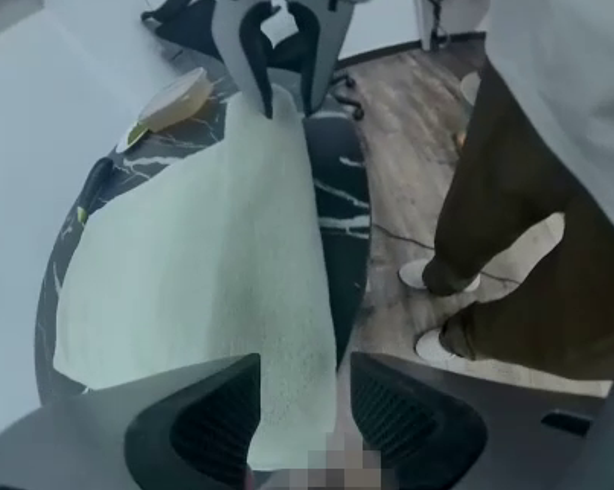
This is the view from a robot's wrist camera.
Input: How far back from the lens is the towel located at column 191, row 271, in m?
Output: 0.202
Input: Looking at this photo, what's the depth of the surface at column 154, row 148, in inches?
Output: 14.5
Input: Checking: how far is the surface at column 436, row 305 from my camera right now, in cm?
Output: 72.4
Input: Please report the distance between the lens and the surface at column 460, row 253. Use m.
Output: 0.444
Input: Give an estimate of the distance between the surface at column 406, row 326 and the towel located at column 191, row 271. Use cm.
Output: 73.8
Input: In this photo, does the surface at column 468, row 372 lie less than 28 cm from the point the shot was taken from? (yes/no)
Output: no
